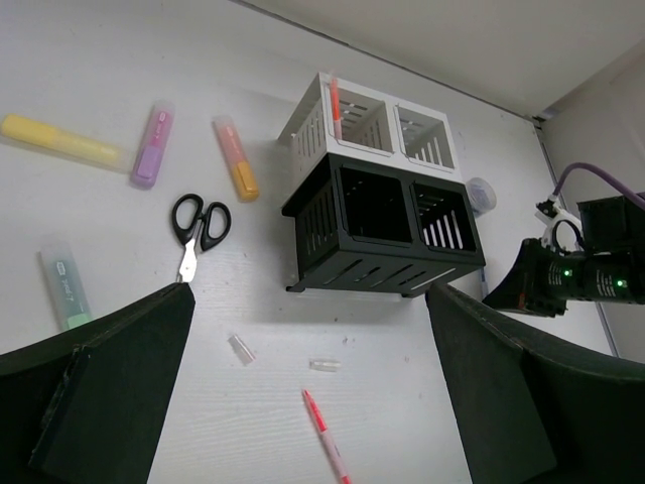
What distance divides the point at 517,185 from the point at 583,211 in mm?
348

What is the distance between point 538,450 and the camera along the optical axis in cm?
7.5

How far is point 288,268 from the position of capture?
0.468 metres

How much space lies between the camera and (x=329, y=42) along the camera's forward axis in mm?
672

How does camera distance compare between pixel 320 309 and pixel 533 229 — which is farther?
pixel 533 229

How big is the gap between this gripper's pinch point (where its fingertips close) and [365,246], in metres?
0.222

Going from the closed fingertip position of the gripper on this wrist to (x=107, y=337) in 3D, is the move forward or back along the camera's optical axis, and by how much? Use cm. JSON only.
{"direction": "back", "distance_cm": 5.6}

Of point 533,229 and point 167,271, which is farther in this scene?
point 533,229

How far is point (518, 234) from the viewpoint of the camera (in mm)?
709

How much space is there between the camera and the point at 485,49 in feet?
2.424

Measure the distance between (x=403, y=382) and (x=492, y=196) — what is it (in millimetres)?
330

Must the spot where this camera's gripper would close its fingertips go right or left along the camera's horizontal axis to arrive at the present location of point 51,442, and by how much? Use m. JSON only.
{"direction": "left", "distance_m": 0.046}

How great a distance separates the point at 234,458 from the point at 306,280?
0.185 metres

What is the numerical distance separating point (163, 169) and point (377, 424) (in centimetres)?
37.5

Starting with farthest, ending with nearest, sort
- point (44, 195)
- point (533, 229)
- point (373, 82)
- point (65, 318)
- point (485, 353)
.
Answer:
point (533, 229), point (373, 82), point (44, 195), point (65, 318), point (485, 353)

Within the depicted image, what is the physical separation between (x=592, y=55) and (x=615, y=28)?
5.8 cm

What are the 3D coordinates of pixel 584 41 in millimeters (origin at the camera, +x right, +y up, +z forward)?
(486, 386, 732)

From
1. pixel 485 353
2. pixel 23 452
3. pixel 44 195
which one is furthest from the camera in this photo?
pixel 44 195

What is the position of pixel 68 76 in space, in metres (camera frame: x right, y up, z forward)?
(-0.285, 0.190, 0.432)

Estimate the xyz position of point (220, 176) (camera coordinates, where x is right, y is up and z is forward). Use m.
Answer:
(-0.126, 0.085, 0.472)

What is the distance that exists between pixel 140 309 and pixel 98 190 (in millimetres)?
347

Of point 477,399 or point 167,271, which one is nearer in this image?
point 477,399

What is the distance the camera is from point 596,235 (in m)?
0.435

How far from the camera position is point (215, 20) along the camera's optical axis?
0.568 metres

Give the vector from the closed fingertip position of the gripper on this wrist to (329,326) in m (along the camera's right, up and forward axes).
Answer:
(0.010, -0.076, 0.315)

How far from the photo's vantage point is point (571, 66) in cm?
78.5

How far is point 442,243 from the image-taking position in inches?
18.93
